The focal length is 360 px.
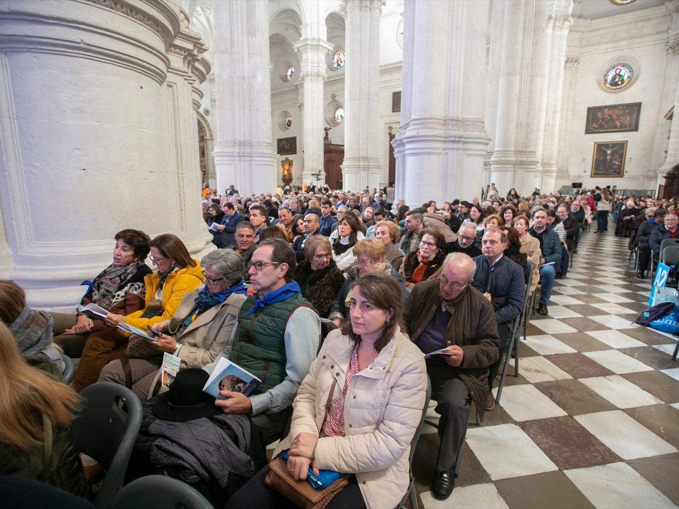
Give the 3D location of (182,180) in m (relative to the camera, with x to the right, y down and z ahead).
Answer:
(-1.75, -0.84, 4.14)

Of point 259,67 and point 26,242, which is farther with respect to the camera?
point 259,67

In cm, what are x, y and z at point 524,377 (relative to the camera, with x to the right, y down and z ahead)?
(182, 121, 349)

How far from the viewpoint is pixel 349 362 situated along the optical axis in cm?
174

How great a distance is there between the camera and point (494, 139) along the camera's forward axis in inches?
596

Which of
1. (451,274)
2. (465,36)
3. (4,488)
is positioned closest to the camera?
(4,488)

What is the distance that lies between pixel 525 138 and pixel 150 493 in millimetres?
16446

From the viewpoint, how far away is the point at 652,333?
14.6ft

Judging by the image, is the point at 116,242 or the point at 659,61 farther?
the point at 659,61

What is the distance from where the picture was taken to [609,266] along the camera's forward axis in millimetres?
8095

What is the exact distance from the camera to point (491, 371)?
8.71 feet

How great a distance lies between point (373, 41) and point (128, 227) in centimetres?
1544

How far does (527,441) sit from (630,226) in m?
10.1

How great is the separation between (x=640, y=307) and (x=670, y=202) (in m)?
8.84

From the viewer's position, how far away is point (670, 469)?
230 centimetres

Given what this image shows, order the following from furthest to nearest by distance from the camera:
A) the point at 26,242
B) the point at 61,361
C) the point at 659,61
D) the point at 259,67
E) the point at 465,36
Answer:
the point at 659,61, the point at 259,67, the point at 465,36, the point at 26,242, the point at 61,361

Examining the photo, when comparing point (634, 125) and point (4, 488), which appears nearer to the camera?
point (4, 488)

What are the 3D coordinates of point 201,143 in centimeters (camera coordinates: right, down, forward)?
(-970, -788, 2601)

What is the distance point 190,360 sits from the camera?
7.30 ft

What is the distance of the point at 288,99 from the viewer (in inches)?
1194

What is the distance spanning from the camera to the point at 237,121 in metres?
11.9

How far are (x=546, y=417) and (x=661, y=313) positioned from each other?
3026 mm

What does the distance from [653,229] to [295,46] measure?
21149mm
